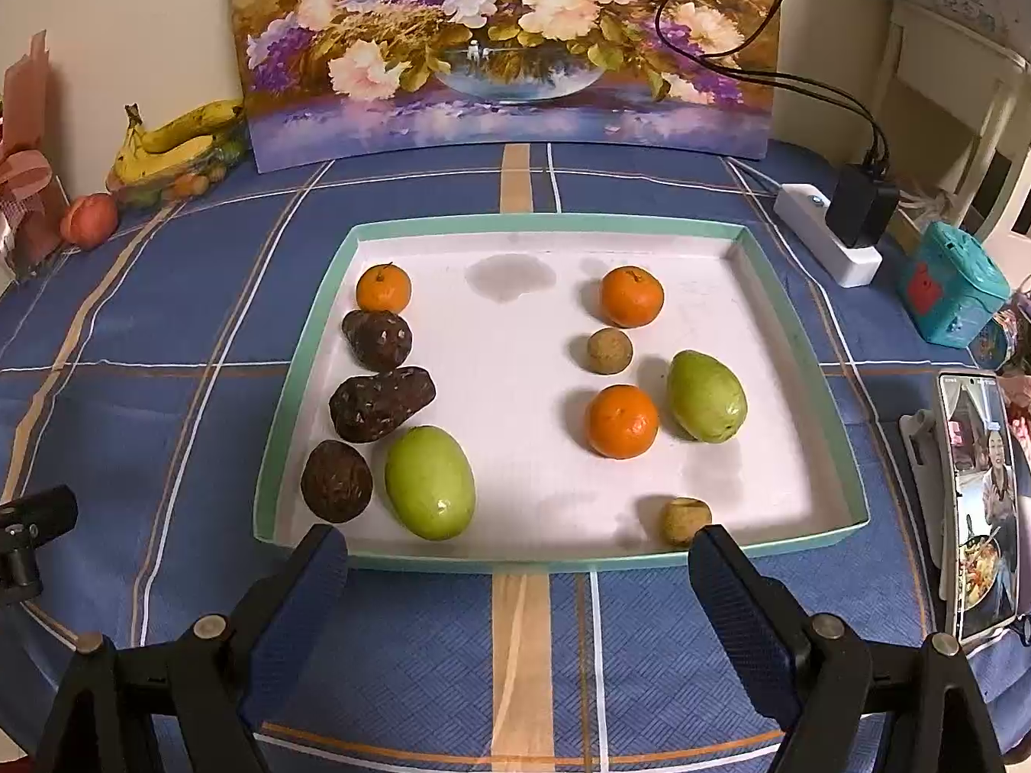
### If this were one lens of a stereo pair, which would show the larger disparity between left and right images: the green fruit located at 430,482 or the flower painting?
The green fruit.

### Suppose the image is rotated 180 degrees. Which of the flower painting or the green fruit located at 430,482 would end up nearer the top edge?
The green fruit.

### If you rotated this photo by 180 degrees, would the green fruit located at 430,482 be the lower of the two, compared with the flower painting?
No.

